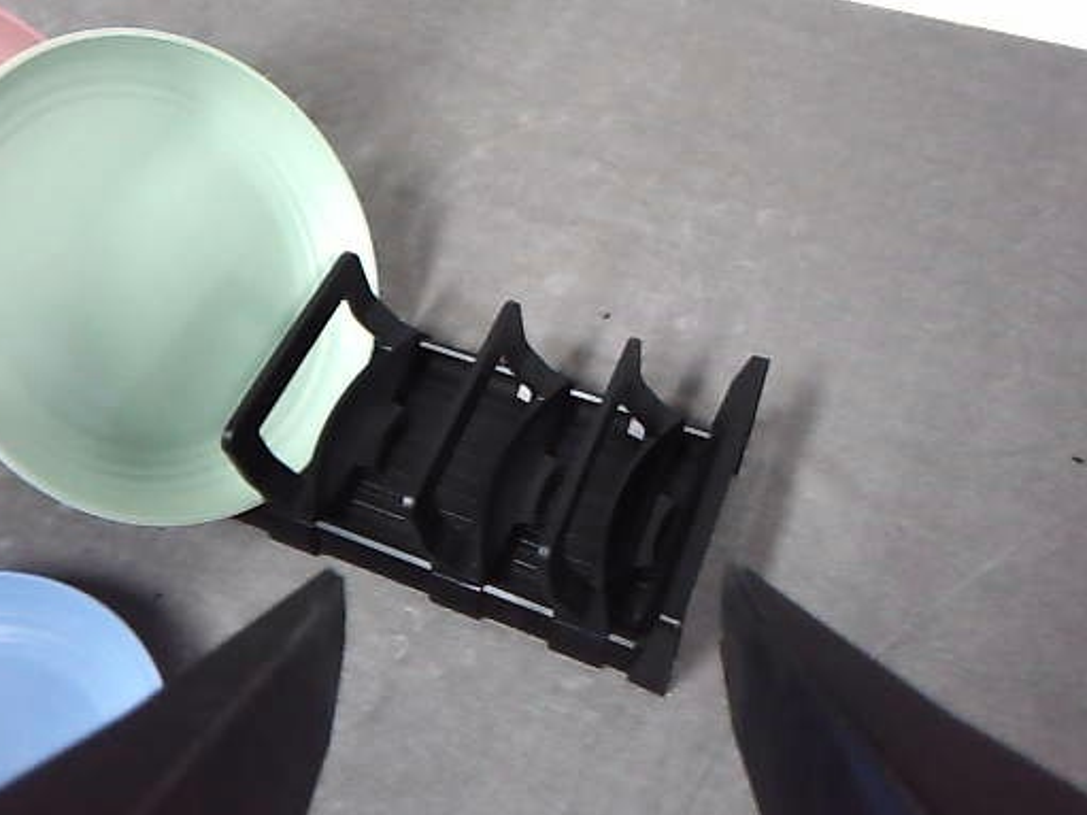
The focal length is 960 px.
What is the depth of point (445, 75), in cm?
60.0
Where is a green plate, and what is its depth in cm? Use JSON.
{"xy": [135, 211], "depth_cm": 40.7}
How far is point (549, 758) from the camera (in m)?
0.375
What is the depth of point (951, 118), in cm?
55.8
